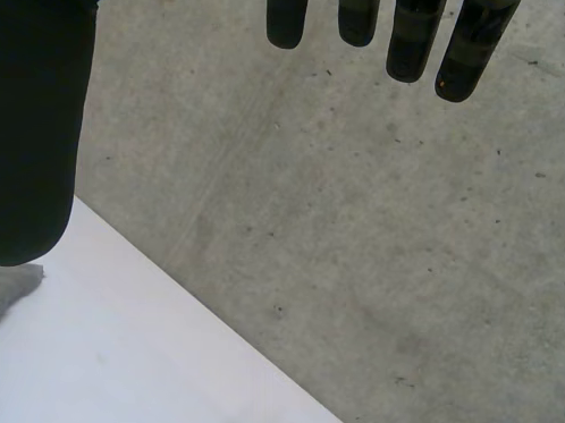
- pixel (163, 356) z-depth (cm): 60
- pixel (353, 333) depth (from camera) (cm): 67
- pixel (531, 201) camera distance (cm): 59
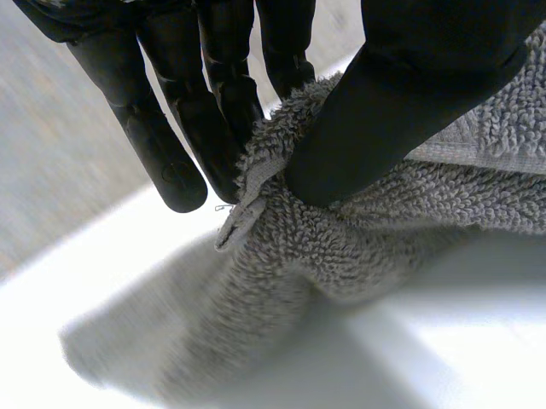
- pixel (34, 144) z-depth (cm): 48
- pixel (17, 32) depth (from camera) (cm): 43
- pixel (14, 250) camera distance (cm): 50
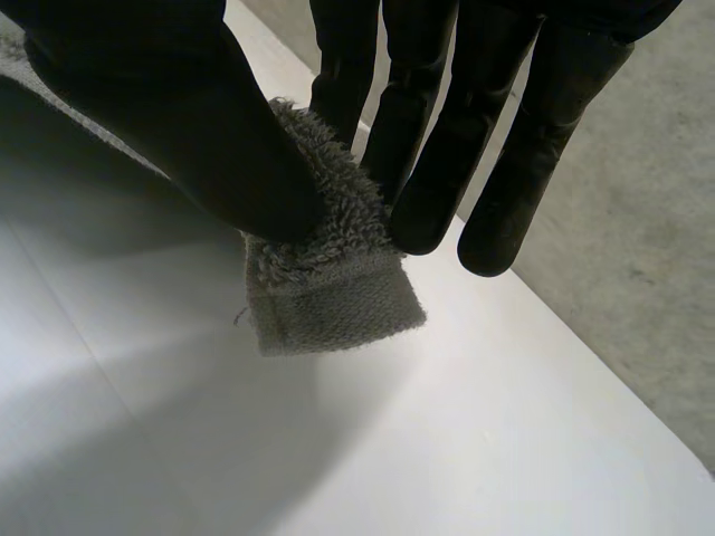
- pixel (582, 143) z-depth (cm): 55
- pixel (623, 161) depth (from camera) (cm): 53
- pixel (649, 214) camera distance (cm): 53
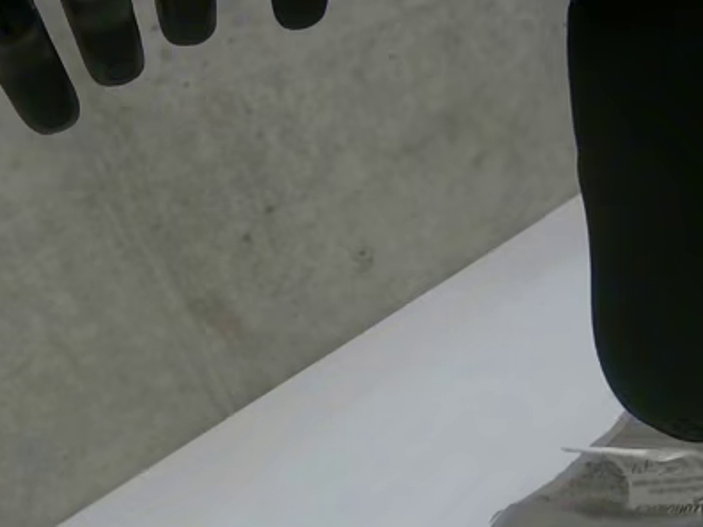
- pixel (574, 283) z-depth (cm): 70
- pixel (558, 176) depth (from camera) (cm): 94
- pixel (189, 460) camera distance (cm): 65
